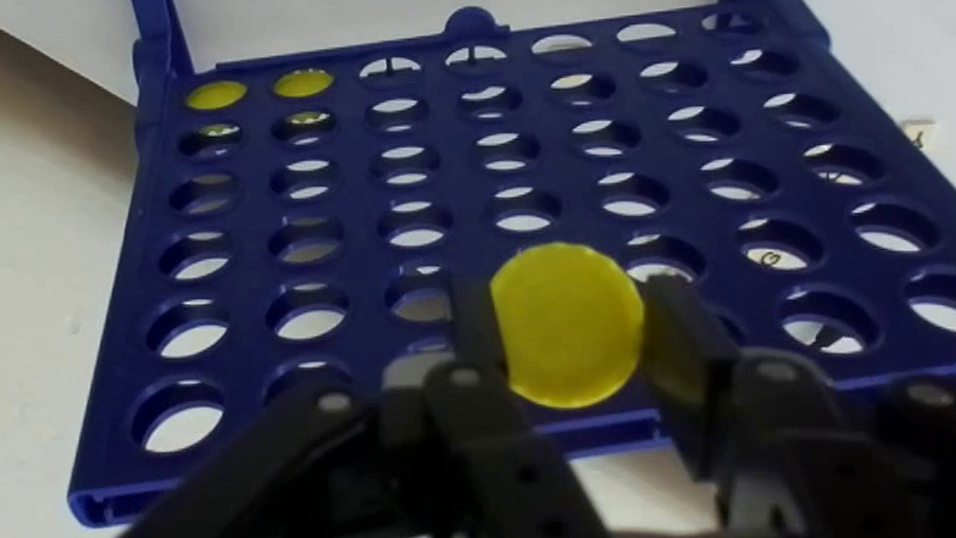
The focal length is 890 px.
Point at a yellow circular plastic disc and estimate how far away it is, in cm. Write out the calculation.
Position in the image: (566, 297)
Endpoints: (555, 243), (588, 403)
Apparent size = √((588 - 555)² + (403 - 243)²) = 163 px
Real size ≈ 2.9 cm
Depth = focal length · real size / apparent size = 890 · 2.9 / 163 = 15.8 cm
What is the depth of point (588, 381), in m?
0.158
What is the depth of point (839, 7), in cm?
43.3
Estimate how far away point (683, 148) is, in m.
0.284
